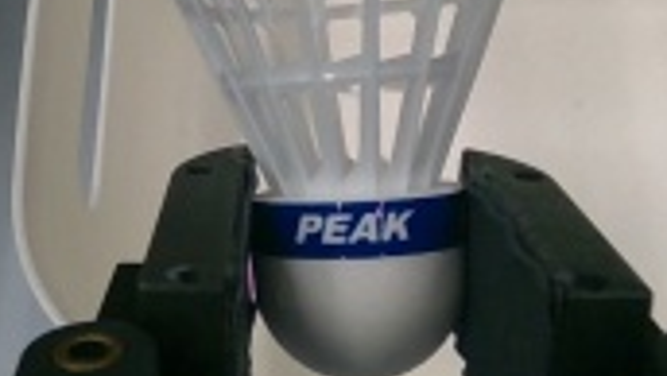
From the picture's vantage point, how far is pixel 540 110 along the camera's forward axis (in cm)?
32.5

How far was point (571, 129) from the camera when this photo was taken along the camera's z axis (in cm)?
32.4

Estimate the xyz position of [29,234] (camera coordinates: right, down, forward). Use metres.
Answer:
(-0.054, 0.008, 0.147)

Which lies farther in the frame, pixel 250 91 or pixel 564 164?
pixel 564 164

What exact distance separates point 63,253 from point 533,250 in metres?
0.112

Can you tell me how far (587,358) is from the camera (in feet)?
0.245

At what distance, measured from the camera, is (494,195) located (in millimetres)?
92

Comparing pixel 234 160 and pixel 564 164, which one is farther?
pixel 564 164

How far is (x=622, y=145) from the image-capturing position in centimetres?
32.4

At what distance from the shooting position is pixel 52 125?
0.166m

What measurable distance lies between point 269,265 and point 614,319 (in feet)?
0.118

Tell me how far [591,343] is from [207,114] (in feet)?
0.767

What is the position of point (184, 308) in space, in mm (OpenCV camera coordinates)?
(-13, 10, 73)

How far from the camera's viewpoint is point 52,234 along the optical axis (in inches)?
6.32

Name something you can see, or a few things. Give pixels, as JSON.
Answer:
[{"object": "white shuttlecock", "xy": [354, 56]}]

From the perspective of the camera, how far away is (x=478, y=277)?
9.2 cm

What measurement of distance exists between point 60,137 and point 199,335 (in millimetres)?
109
